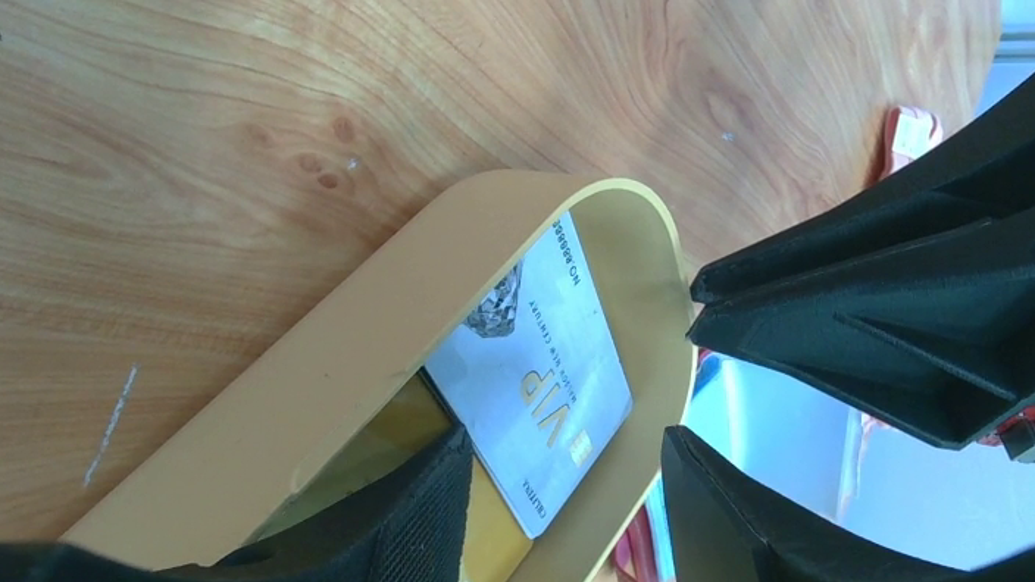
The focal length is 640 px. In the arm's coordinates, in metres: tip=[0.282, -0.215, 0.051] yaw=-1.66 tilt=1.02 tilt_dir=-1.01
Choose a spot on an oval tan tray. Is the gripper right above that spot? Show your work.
Oval tan tray: pixel (184, 510)
Spot straight below the gripper: (509, 416)
Offset right in the picture: about -0.076 m
Offset up in the picture: about 0.011 m, ignoring height (the point only appears below the landing spot because of the viewpoint)
Picture right, in the arm's axes = (cos(yaw), sin(yaw)) = (cos(-1.66), sin(-1.66)) = (-0.089, -0.996)
Picture up, in the arm's axes = (-sin(yaw), cos(yaw)) = (0.996, -0.089)
Move = offset right * picture right + offset up * picture up = -0.076 * (-0.089, -0.996) + 0.011 * (0.996, -0.089) = (0.018, 0.075) m
Goal = tip + move = (0.282, -0.215) + (0.018, 0.075) = (0.300, -0.140) m
Distance to move = sqrt(0.018^2 + 0.075^2) = 0.077 m
Lined up (within 0.02 m)? 0.077 >= 0.02, so no
